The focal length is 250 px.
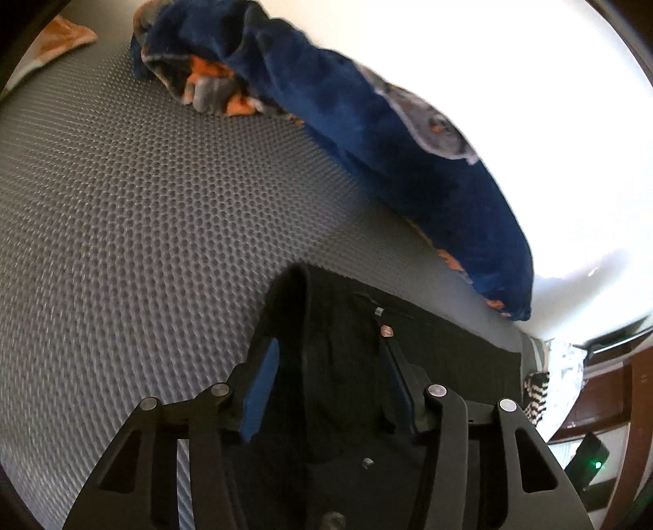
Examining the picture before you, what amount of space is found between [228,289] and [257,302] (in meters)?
0.019

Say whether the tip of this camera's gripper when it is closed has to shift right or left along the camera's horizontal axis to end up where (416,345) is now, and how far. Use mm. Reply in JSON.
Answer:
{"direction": "right", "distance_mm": 81}

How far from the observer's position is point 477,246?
0.875 ft

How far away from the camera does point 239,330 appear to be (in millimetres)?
128

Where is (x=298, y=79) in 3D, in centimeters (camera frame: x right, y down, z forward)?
(-2.1, -14.6, 14.6)

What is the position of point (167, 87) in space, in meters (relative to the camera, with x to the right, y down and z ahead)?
(-0.126, -0.149, 0.125)

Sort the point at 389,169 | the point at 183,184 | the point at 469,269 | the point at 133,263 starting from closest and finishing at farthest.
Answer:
the point at 133,263 → the point at 183,184 → the point at 389,169 → the point at 469,269

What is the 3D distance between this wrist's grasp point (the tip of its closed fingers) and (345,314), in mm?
23

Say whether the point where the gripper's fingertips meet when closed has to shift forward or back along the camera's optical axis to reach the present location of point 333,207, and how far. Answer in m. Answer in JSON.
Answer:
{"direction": "forward", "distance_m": 0.074}

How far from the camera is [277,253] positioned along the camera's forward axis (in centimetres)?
15.8

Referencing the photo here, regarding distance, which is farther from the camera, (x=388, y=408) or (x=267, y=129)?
(x=267, y=129)

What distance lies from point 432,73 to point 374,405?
1.010 ft

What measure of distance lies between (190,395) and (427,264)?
0.885ft

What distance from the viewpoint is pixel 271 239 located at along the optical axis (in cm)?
15.7

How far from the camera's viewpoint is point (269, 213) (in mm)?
162

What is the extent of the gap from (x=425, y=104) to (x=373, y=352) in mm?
238

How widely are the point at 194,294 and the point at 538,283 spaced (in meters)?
0.681

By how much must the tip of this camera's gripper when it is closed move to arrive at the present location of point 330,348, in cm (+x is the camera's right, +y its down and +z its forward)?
(0.2, 0.6, 0.4)

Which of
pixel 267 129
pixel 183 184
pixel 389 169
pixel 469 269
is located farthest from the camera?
pixel 469 269

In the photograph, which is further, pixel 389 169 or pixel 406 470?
pixel 389 169

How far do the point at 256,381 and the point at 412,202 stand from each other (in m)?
0.215

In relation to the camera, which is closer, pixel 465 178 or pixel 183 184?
pixel 183 184

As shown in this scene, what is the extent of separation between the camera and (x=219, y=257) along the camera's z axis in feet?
0.435

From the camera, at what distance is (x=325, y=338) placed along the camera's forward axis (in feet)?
0.441

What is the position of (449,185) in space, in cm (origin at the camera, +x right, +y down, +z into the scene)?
(11.4, -8.3, 20.4)

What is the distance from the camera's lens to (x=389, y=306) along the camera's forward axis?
7.72 inches

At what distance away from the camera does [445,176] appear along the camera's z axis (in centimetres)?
19.8
